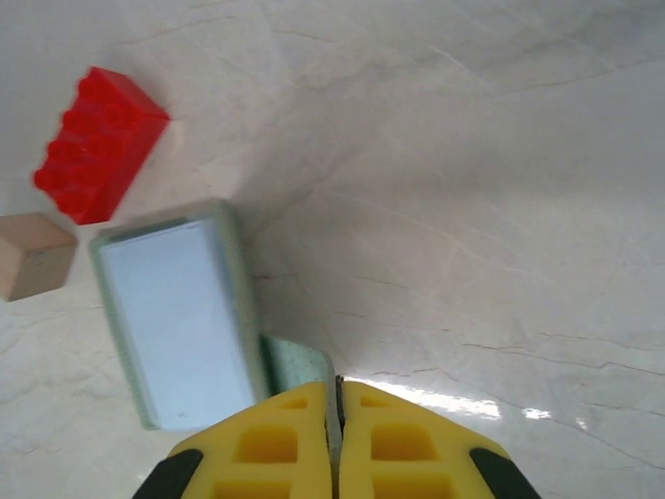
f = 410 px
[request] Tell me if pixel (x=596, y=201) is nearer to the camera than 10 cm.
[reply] No.
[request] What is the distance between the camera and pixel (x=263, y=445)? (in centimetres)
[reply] 7.1
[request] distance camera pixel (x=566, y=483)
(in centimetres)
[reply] 16.2
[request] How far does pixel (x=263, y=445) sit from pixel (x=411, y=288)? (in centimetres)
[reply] 10.7
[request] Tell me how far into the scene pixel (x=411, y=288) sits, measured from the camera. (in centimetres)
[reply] 16.6
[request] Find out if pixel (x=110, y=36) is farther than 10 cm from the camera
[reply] Yes.
